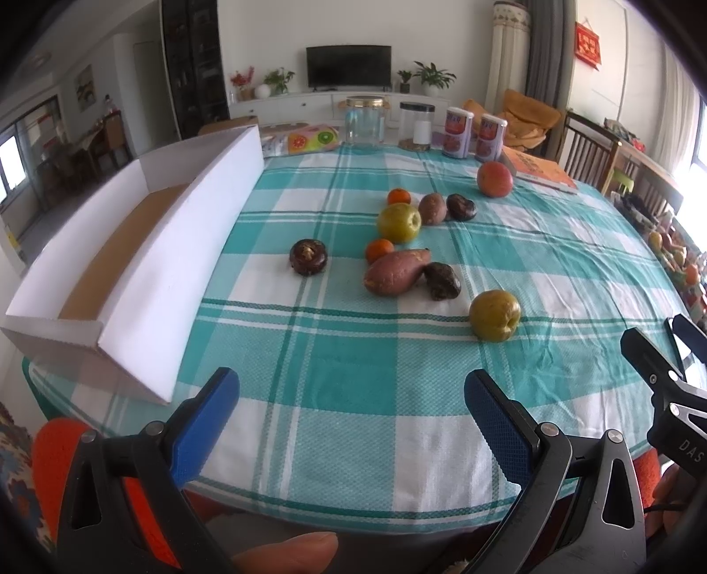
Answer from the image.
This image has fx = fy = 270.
1. A tool is carried from the sweet potato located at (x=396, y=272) straight over to the orange book. Does it head right or left in the picture?
Right
2. If someone who confuses left with right were asked to point at the object on the right here, which would they point at, the dark chestnut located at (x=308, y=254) or the orange book?
The dark chestnut
3. Taking the top-left corner as the origin, which would have the maximum y pixel coordinate, the sweet potato or the orange book?
The sweet potato
